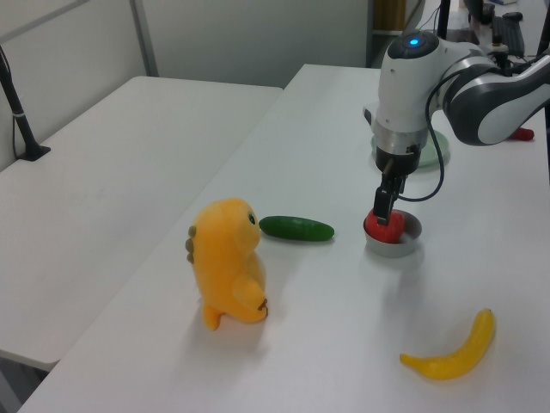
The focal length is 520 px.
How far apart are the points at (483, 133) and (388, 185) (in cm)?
21.0
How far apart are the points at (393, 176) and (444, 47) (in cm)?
23.3
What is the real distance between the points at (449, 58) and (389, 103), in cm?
10.4
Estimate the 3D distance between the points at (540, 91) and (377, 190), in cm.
29.2
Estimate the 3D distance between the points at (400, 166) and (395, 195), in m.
0.07
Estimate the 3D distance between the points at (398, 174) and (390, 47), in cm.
22.1
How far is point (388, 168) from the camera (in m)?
0.89
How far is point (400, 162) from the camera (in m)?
0.87
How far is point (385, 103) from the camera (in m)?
0.80
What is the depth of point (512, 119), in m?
0.72
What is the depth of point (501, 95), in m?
0.70
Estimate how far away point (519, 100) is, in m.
0.71
